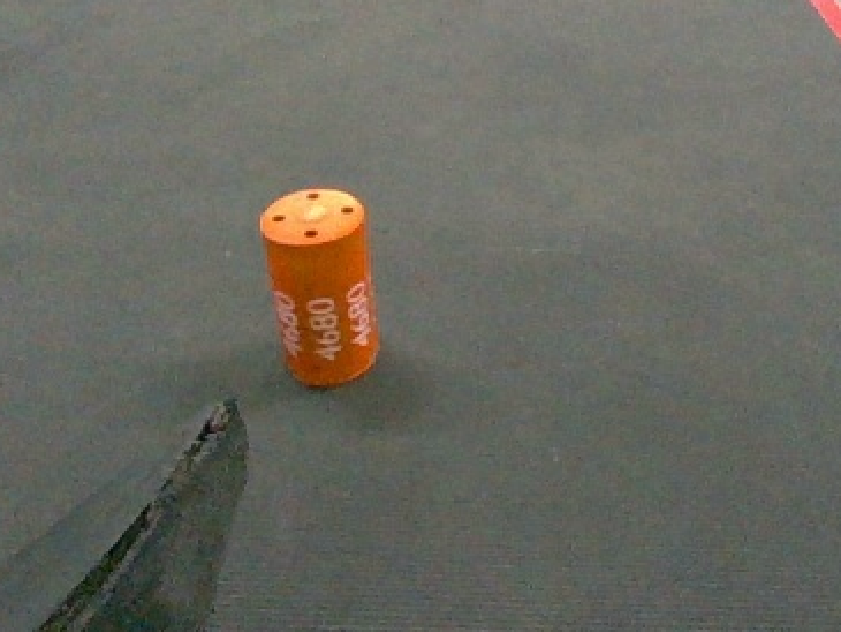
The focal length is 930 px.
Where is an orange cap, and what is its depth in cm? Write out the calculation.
Pixel: (321, 287)
Opposite edges: (307, 190), (342, 383)
Size in the image = √((342 − 307)² + (383 − 190)²) = 196 px
Physical size ≈ 8.9 cm
Depth = focal length × physical size / size in the image = 930 × 8.9 / 196 = 42.2 cm
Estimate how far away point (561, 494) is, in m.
0.366
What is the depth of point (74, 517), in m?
0.082
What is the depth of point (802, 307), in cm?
47.8
